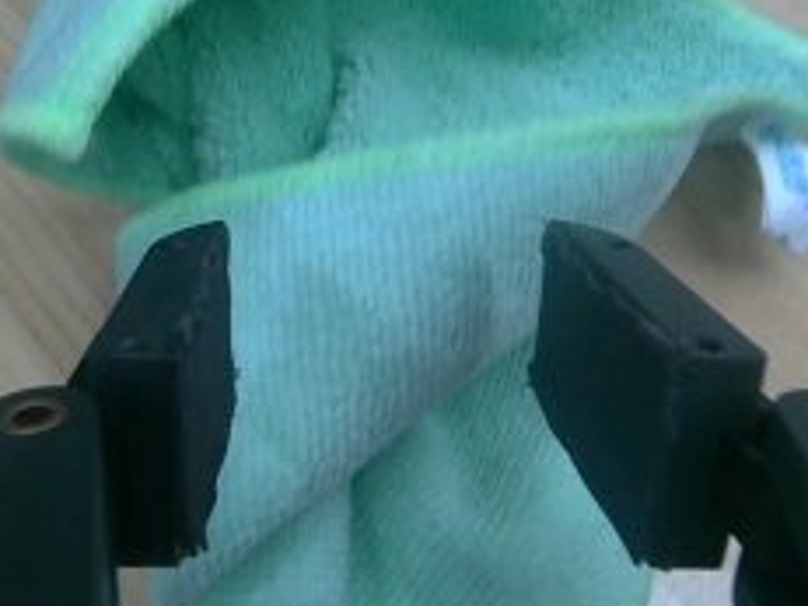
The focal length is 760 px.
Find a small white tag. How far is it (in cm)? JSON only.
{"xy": [788, 155], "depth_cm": 17.2}
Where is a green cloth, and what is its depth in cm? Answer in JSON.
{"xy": [376, 57], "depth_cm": 18.4}
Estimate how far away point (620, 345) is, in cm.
8.0
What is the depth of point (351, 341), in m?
0.121
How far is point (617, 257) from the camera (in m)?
0.091
